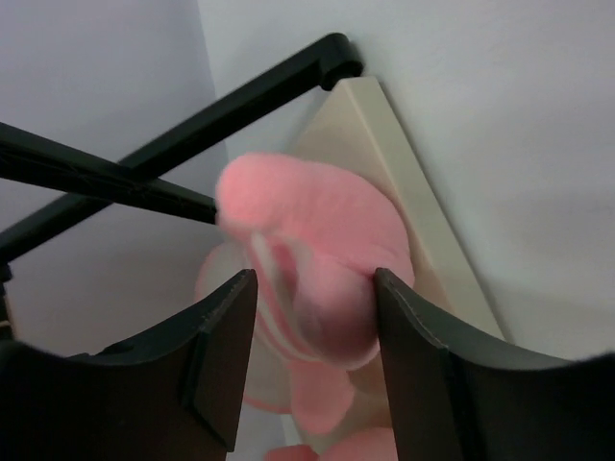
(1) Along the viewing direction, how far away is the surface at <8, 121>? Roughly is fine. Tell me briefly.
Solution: Estimated at 329 mm.
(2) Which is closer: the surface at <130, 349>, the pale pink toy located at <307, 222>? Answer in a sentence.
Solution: The surface at <130, 349> is nearer the lens.
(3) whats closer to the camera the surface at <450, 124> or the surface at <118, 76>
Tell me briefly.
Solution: the surface at <450, 124>
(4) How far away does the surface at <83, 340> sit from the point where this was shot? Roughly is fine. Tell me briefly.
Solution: Looks like 367 mm.
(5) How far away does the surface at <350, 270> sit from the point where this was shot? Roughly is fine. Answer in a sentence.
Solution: It's 141 mm away.
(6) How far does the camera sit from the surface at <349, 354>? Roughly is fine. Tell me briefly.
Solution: About 137 mm.
